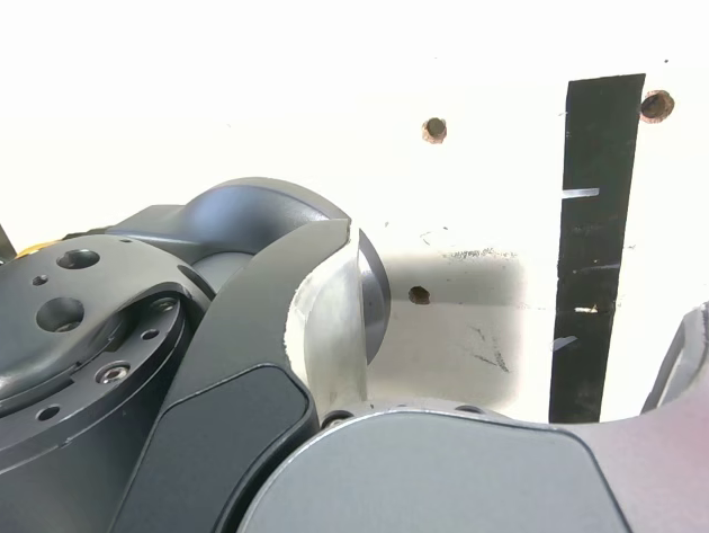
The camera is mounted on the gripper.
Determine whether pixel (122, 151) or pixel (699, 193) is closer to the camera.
pixel (699, 193)
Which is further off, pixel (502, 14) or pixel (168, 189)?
pixel (168, 189)
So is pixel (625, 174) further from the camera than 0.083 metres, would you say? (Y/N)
Y
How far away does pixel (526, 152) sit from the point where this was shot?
0.147 metres
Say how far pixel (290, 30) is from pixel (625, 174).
0.121 metres
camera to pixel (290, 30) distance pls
0.150 metres
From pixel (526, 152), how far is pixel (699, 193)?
0.054 metres
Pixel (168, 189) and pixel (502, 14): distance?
0.152 metres
